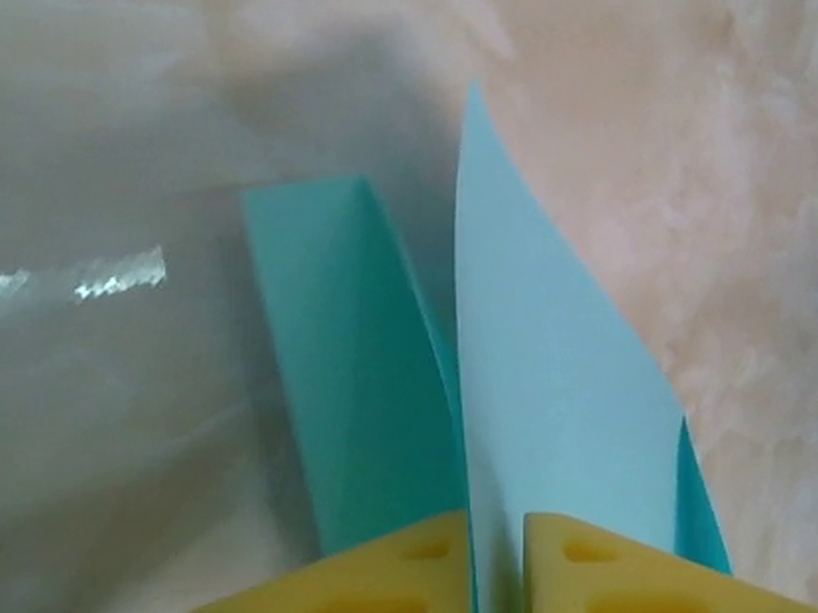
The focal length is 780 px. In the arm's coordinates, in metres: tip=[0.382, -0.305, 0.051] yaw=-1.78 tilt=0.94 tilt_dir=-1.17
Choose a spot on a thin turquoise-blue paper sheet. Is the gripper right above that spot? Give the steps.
Thin turquoise-blue paper sheet: at (368, 421)
Spot straight below the gripper: (344, 497)
Gap right in the image ≈ 0.004 m
Gap up in the image ≈ 0.010 m
Image right, in the arm's axes = (cos(yaw), sin(yaw)) = (cos(-1.78), sin(-1.78)) = (-0.208, -0.978)
Image up, in the arm's axes = (-sin(yaw), cos(yaw)) = (0.978, -0.208)
Move = gap right · image right + gap up · image up = 0.004 · (-0.208, -0.978) + 0.010 · (0.978, -0.208) = (0.009, -0.006) m
Target = tip + move = (0.382, -0.305) + (0.009, -0.006) = (0.391, -0.311) m
Length of the move = √(0.009² + (-0.006)²) = 0.011 m
Lined up (within 0.02 m)? 0.011 < 0.02, so yes
